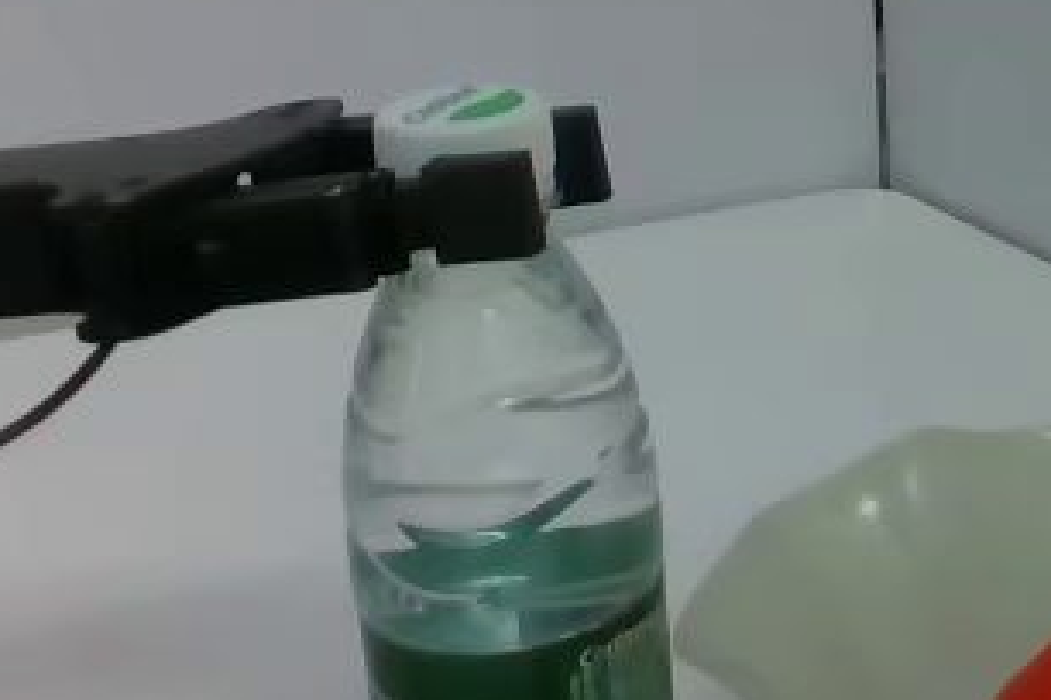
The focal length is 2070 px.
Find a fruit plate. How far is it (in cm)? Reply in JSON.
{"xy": [870, 609], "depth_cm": 50.6}
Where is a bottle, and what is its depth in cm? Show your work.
Position in the image: (499, 454)
Edges: (367, 636), (664, 609)
Apparent size = sqrt((664 - 367)^2 + (636 - 609)^2) = 298 px
Real size ≈ 5.8 cm
Depth = focal length * real size / apparent size = 2070 * 5.8 / 298 = 40.3 cm
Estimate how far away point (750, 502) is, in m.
0.635
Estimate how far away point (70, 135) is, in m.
0.802
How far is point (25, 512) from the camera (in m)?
0.647
